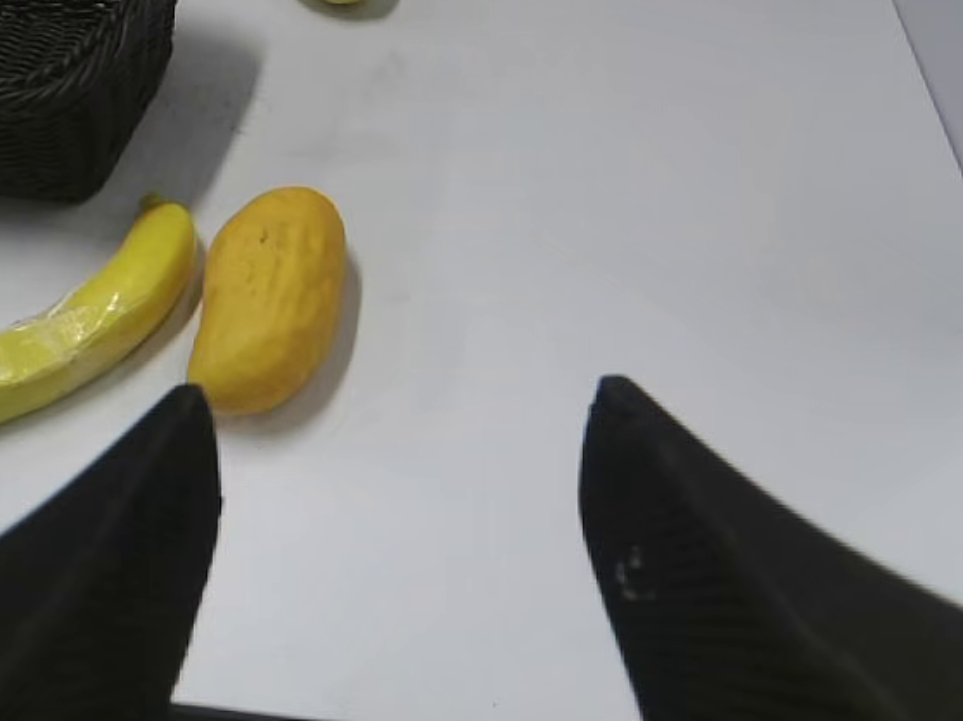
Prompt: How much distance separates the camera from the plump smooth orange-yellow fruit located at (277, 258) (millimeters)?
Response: 364 mm.

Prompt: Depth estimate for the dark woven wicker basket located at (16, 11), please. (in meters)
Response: 0.525 m.

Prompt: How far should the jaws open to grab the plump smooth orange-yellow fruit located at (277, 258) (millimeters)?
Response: 58 mm.

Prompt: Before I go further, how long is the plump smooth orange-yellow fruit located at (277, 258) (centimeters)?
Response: 10.6 cm.

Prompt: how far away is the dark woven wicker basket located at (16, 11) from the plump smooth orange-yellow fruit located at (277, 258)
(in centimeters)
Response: 29.0 cm.

